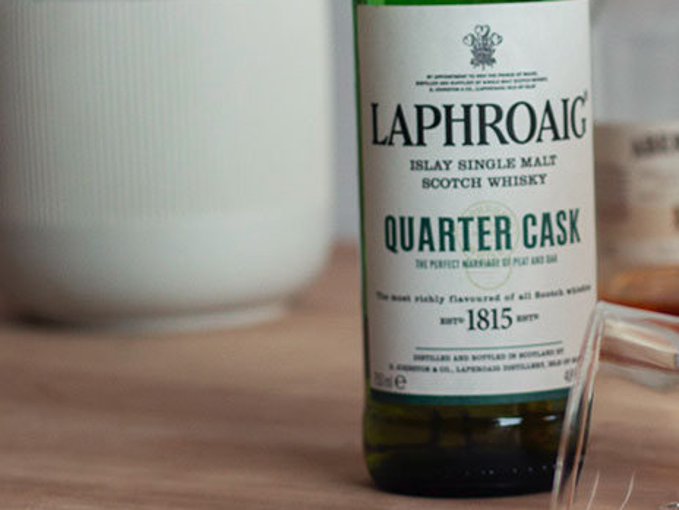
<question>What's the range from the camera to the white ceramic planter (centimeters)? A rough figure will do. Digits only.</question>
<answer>116</answer>
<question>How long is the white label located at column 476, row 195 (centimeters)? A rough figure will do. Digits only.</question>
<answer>12</answer>
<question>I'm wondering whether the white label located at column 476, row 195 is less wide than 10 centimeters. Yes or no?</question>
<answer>yes</answer>
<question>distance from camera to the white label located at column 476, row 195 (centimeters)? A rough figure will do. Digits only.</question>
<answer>86</answer>
